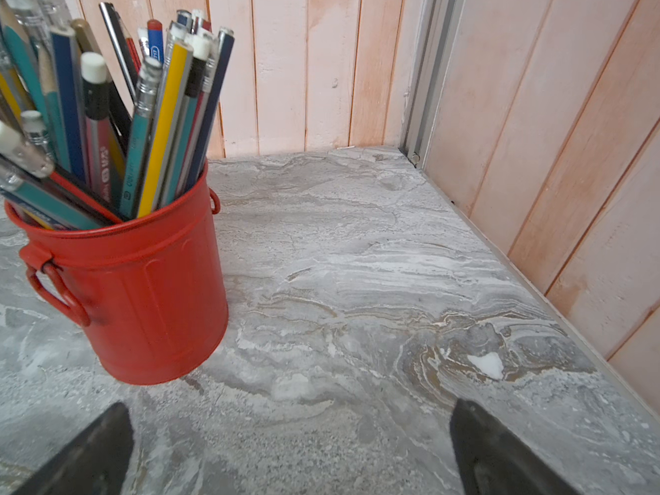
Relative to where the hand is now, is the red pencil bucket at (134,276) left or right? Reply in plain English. For the red pencil bucket at (134,276), it's left.
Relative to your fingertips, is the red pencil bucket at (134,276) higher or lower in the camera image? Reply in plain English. In the camera image, the red pencil bucket at (134,276) appears higher than the fingertips.
